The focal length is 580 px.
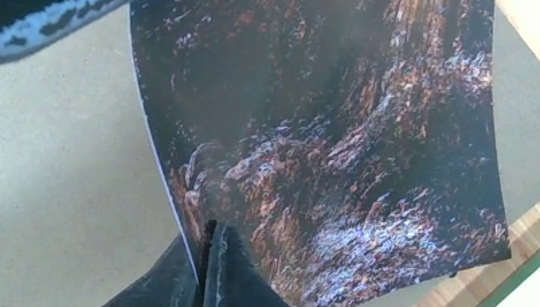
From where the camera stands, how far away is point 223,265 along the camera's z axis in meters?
0.11

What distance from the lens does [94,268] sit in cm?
30.8

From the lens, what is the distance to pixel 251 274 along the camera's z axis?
105mm

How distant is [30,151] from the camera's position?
30.9 cm

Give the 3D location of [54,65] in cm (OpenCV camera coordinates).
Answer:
(-12.1, -4.9, 31.6)

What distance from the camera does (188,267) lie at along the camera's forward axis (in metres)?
0.11

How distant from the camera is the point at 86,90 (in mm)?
318

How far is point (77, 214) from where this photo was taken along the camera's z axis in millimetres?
310

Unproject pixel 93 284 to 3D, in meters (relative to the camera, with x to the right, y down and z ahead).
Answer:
(-0.097, 0.072, 0.307)

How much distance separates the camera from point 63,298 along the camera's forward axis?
0.995ft

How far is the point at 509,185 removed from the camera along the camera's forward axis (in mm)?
357

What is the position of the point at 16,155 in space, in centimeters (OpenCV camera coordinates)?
(-13.9, 0.1, 30.7)

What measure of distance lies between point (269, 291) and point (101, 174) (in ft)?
0.78
